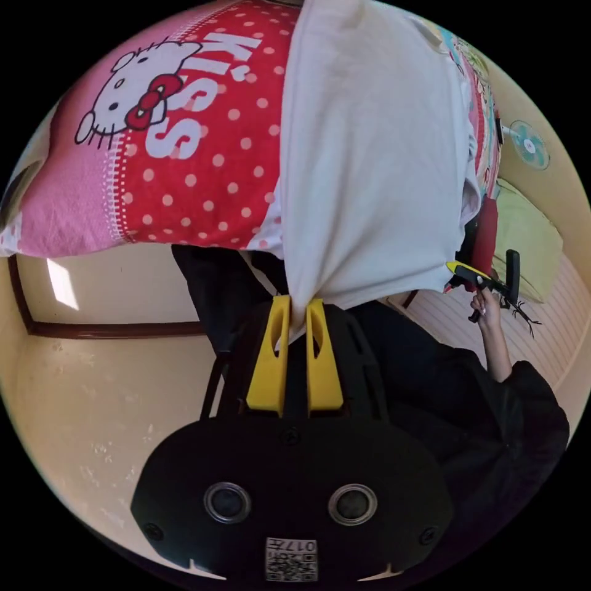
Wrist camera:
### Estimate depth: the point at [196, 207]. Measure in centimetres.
The depth is 9.4 centimetres.

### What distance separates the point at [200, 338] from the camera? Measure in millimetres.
Maybe 858 millimetres.

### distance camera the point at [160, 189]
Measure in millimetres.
It's about 72 millimetres away.

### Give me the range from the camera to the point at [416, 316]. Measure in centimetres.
Its depth is about 226.5 centimetres.

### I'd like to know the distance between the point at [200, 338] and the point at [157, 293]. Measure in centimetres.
I'd say 34.3 centimetres.

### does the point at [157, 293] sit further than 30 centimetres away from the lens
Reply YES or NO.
YES

